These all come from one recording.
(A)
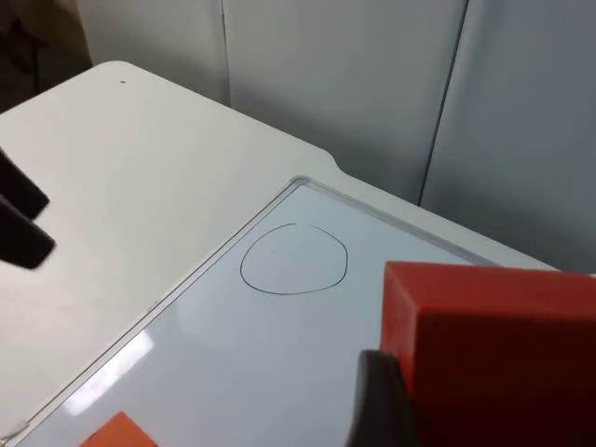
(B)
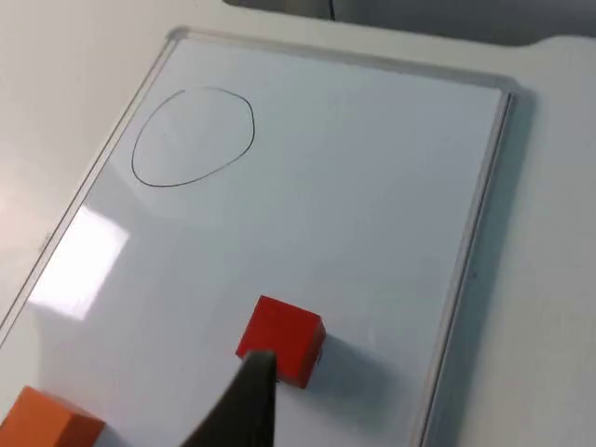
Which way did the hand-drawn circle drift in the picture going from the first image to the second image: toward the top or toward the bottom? toward the top
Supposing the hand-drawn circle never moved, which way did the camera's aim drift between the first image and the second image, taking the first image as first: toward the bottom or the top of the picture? the bottom
